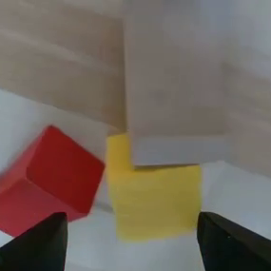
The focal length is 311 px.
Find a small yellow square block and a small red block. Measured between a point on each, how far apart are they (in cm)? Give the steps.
Small yellow square block: at (155, 196), depth ≈ 10.4 cm
Small red block: at (43, 181), depth ≈ 11.0 cm
Gap in the image plane ≈ 3.9 cm
Depth gap = 11.0 - 10.4 = 0.6 cm
Total distance = sqrt(gap in the image plane^2 + depth gap^2) = sqrt(3.9^2 + 0.6^2) = 3.9 cm
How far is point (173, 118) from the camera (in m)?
0.092
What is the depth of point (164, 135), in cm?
9.3
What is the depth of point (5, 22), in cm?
10.1
